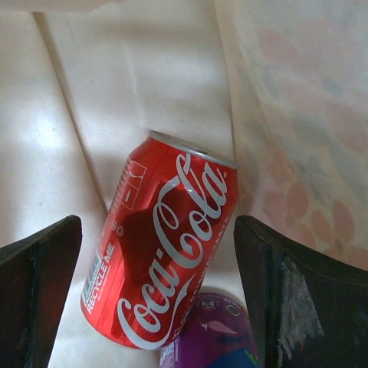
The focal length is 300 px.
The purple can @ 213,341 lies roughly 0.08 m from the fingertips.
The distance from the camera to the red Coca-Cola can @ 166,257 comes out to 0.15 m.
